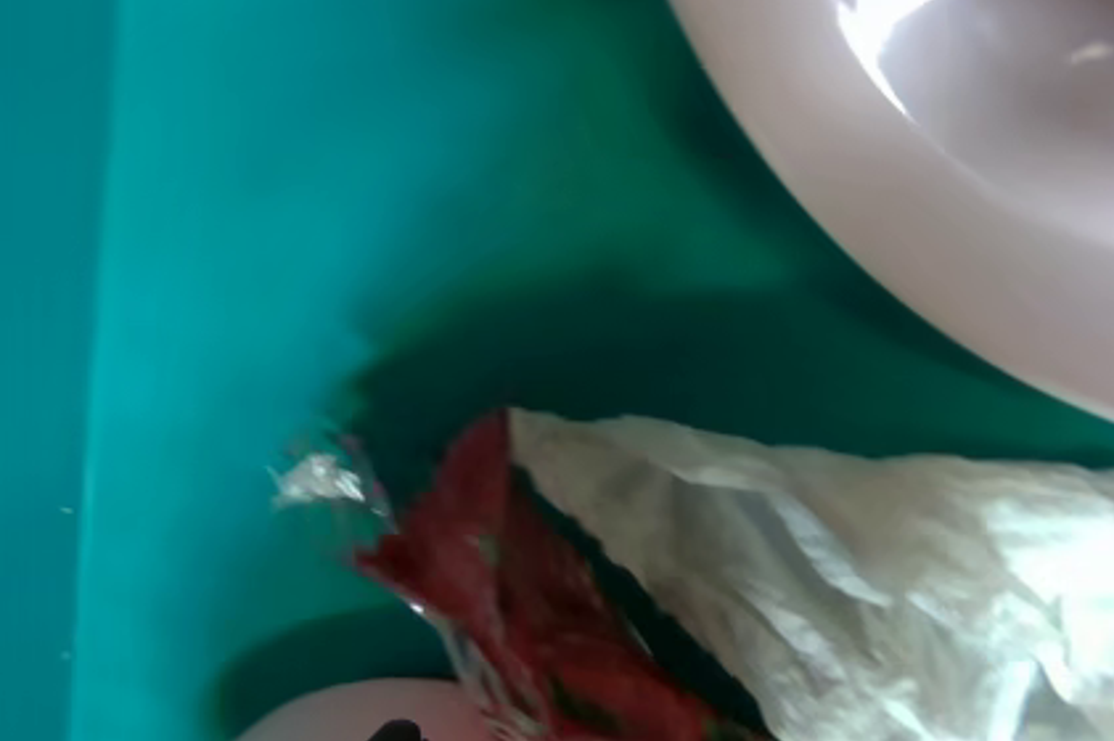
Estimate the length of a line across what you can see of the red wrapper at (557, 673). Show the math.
Real span ≈ 2.4 cm
Opposite edges: (492, 726), (623, 621)
Span in pixels = sqrt((623 - 492)^2 + (726 - 621)^2) = 168 px
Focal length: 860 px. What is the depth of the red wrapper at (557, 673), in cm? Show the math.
Depth = focal length * real span / span in pixels = 860 * 2.4 / 168 = 12.3 cm
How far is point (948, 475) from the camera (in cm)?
11.6
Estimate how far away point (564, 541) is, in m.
0.127
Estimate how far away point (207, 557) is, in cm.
15.4
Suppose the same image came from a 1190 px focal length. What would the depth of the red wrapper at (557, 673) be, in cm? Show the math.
Depth = focal length * real span / span in pixels = 1190 * 2.4 / 168 = 17.0 cm
